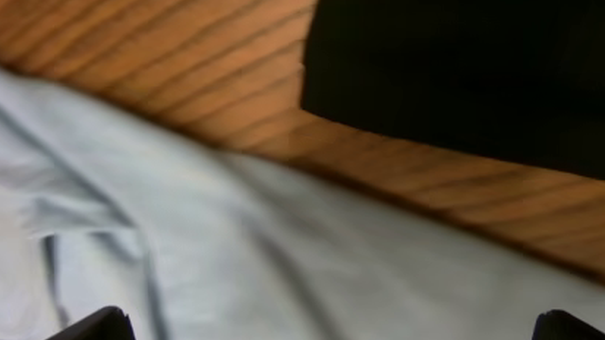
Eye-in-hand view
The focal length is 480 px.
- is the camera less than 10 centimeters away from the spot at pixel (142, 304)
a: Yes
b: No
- b
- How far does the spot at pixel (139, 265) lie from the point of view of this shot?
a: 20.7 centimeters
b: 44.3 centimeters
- a
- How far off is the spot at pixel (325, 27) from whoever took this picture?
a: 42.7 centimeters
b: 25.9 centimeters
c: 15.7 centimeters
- c
